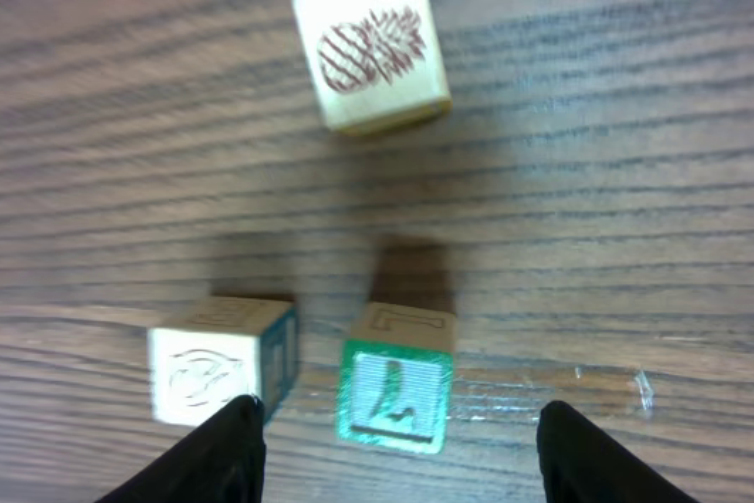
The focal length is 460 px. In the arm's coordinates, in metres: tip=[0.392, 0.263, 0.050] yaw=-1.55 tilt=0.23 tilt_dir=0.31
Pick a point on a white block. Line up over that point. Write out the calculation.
White block: at (369, 37)
Where the gripper would land: (420, 373)
Gap right in the image ≈ -0.012 m
Gap up in the image ≈ 0.079 m
Image right, in the arm's axes = (cos(yaw), sin(yaw)) = (cos(-1.55), sin(-1.55)) = (0.021, -1.000)
Image up, in the arm's axes = (-sin(yaw), cos(yaw)) = (1.000, 0.021)
Move = gap right × image right + gap up × image up = -0.012 × (0.021, -1.000) + 0.079 × (1.000, 0.021) = (0.079, 0.014) m
Goal = tip + move = (0.392, 0.263) + (0.079, 0.014) = (0.471, 0.277) m
Distance to move = √(0.079² + 0.014²) = 0.080 m
Already lined up (within 0.02 m)? 0.080 ≥ 0.02, so no
